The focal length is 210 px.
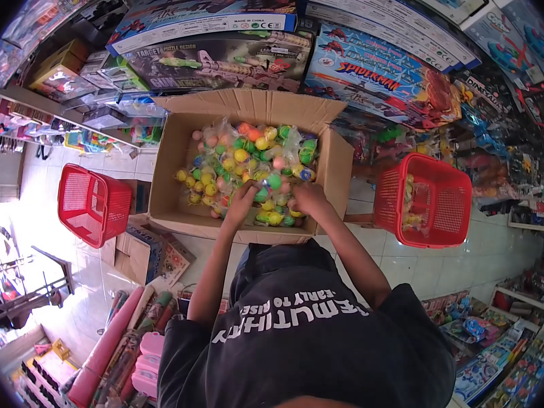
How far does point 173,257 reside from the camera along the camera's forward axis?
4.152ft

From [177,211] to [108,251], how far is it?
83.0 cm

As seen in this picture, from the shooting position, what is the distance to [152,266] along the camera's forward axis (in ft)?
3.531

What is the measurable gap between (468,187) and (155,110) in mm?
1320

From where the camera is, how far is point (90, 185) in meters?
0.798

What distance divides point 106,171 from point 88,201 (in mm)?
772

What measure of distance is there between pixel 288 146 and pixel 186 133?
0.358 metres

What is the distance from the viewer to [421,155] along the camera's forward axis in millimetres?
547

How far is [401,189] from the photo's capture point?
0.525m

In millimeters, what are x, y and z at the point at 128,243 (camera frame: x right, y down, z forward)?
(-853, 233, 1018)

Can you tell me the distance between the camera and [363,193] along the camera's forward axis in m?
1.487

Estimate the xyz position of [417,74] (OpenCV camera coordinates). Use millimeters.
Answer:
(335, -303, 328)

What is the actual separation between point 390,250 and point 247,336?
1.570 meters

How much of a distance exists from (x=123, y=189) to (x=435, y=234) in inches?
51.77

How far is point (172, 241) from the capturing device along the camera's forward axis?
4.238 feet

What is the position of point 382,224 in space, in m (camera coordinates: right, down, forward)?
(0.424, 0.078, 0.727)

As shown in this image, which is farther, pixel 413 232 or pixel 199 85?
pixel 413 232

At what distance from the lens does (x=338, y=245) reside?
1.364ft

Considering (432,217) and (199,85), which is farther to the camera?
(432,217)

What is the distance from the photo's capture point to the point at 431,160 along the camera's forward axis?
0.544m
